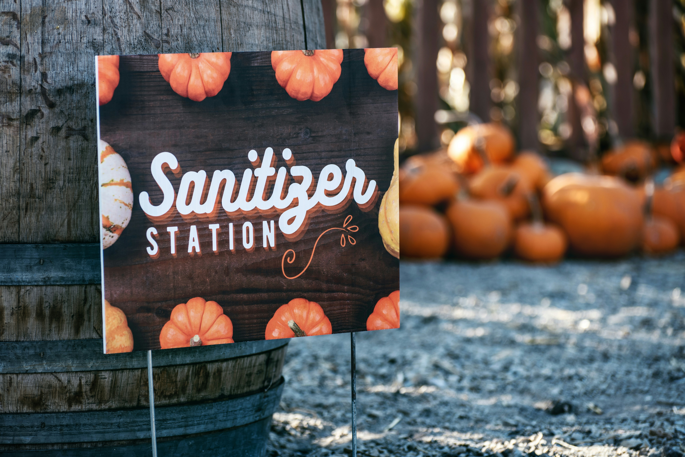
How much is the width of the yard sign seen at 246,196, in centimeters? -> 44.2 centimeters
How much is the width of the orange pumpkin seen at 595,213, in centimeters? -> 38.4 centimeters
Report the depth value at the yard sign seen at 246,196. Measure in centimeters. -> 107.8 centimeters
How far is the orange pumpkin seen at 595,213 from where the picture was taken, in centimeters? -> 285.8 centimeters
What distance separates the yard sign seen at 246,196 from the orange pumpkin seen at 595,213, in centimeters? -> 204.3 centimeters
